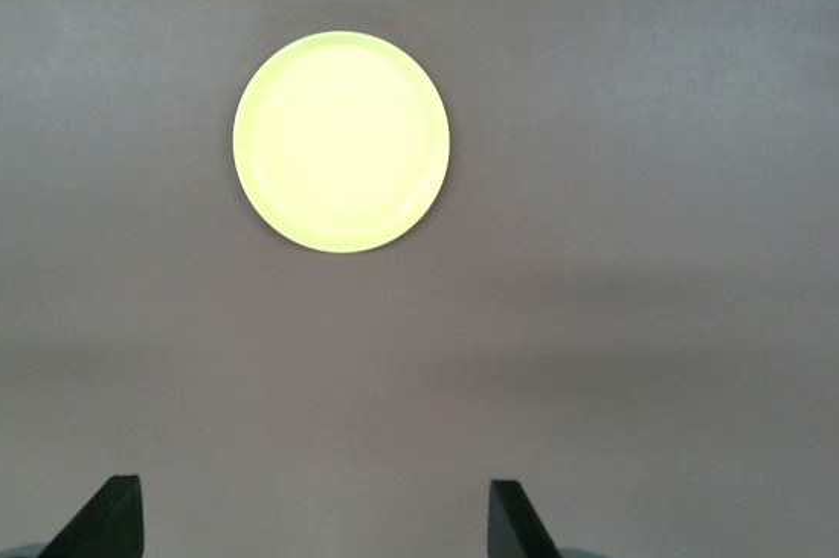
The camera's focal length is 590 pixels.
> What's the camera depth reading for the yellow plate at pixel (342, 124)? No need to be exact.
About 510 millimeters
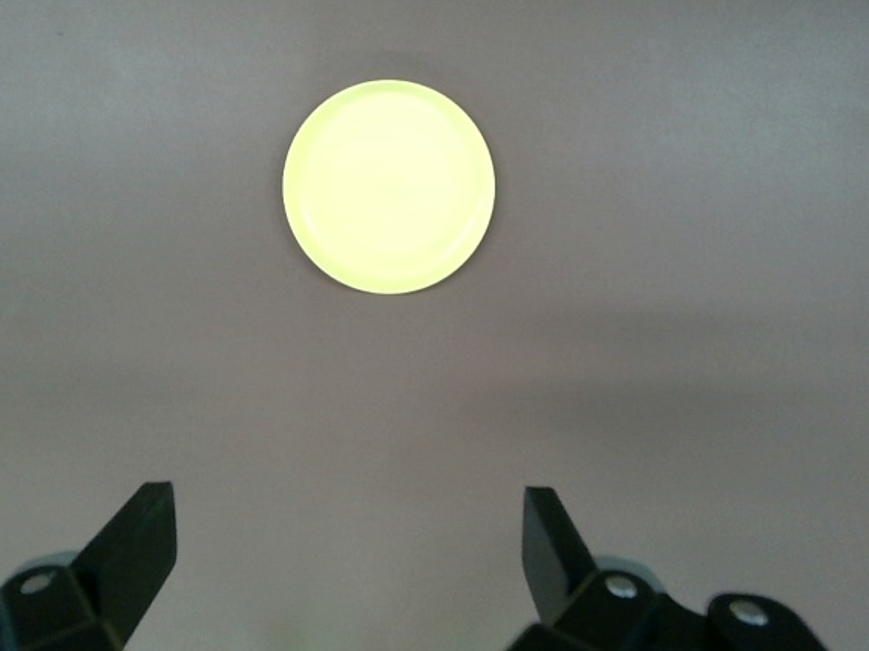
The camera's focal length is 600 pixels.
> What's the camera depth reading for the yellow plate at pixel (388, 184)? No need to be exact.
About 527 millimeters
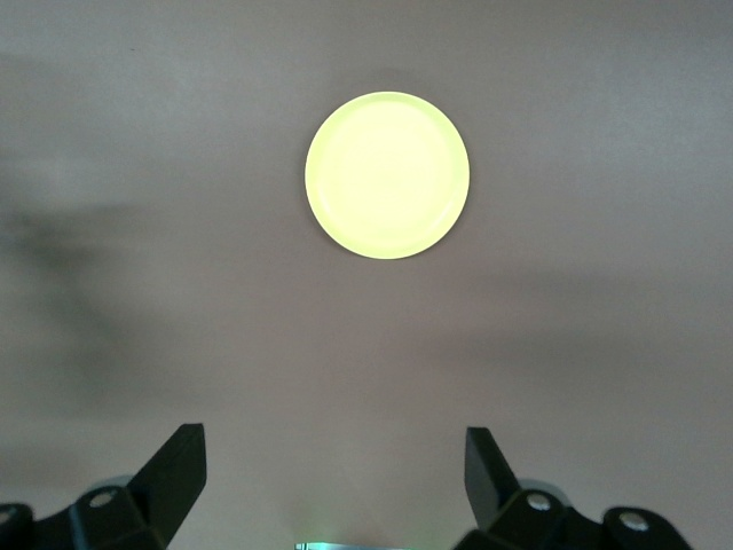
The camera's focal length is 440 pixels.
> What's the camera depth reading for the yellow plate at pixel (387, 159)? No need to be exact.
About 504 millimeters
